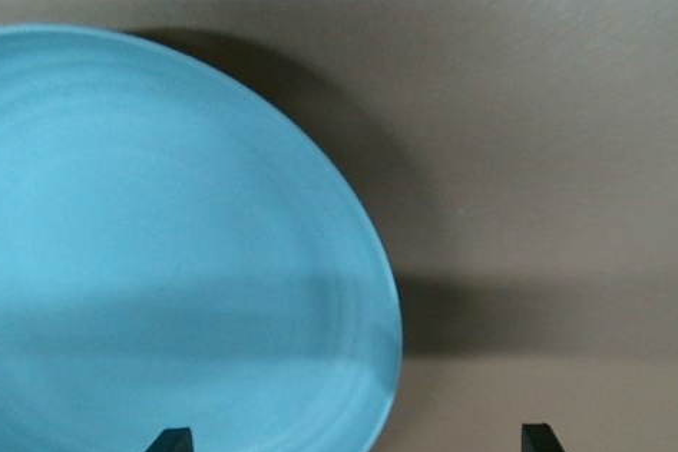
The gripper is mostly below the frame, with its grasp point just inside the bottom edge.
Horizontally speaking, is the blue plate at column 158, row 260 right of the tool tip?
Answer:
no
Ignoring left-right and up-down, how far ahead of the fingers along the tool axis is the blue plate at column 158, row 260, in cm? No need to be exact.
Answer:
4 centimetres
